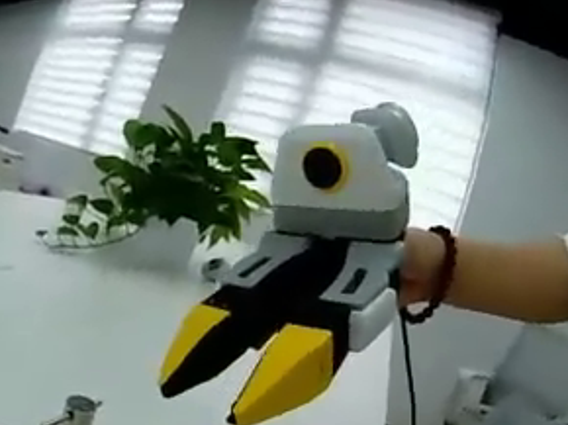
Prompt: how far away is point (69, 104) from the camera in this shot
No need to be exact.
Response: 339 centimetres.

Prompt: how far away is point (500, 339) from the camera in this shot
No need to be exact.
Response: 203 centimetres.

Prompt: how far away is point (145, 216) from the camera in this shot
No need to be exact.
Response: 83 centimetres.

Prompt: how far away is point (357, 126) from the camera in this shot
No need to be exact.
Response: 21 centimetres.

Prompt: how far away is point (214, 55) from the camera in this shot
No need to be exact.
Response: 291 centimetres.

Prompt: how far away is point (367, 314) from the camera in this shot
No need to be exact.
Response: 18 centimetres.

